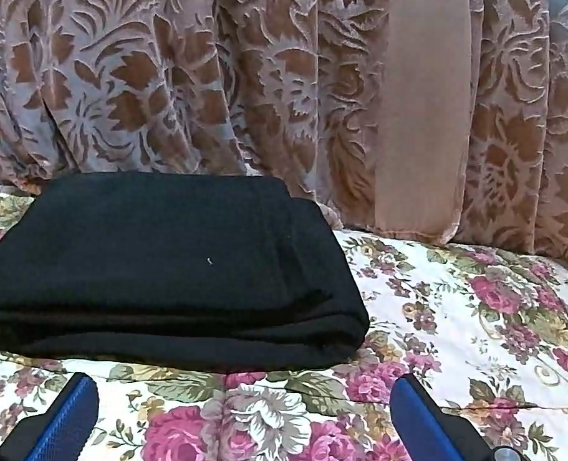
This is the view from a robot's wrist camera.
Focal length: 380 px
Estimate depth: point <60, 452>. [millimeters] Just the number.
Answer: 72
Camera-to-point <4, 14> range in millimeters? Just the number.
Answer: 321
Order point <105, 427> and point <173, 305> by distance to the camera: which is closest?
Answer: point <105, 427>
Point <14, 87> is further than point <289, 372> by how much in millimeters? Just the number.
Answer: 116
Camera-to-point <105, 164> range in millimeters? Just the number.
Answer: 453
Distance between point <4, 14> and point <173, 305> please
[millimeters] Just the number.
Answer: 424
